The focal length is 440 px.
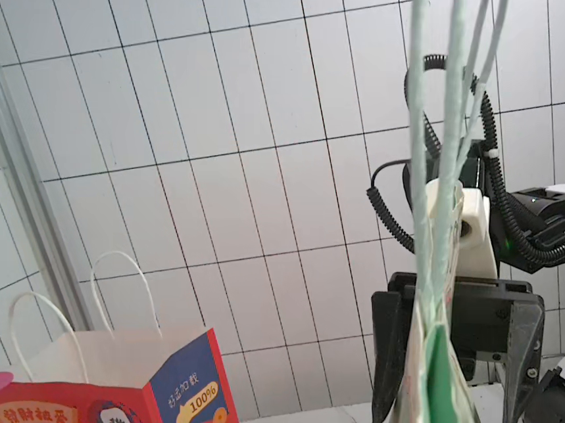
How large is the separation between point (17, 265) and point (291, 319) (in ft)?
1.37

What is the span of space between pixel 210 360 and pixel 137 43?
18.38 inches

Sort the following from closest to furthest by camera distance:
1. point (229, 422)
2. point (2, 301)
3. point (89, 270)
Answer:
point (229, 422) → point (2, 301) → point (89, 270)

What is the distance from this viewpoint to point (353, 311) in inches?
30.03

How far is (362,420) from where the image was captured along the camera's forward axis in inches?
27.13

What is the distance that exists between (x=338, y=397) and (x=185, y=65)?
22.83 inches

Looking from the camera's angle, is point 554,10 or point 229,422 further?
point 554,10

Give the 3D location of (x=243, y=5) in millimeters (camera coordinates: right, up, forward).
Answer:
(-45, 276, 695)

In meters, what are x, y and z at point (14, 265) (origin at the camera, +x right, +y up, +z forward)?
(-0.383, -0.081, 0.809)

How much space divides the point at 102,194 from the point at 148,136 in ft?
0.40

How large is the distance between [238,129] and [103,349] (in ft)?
1.13

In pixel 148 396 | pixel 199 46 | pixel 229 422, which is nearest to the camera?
pixel 148 396

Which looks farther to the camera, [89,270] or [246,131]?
[89,270]

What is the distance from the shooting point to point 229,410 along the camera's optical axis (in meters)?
0.53

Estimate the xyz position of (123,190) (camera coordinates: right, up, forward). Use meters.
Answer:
(-0.237, 0.027, 0.812)

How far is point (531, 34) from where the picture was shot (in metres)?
0.59

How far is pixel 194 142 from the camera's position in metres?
0.76

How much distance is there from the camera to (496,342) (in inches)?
10.76

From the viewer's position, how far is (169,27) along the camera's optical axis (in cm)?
73.2

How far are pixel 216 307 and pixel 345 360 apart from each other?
24.1cm

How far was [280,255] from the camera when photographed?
30.42 inches

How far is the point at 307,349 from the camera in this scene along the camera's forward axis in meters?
0.80
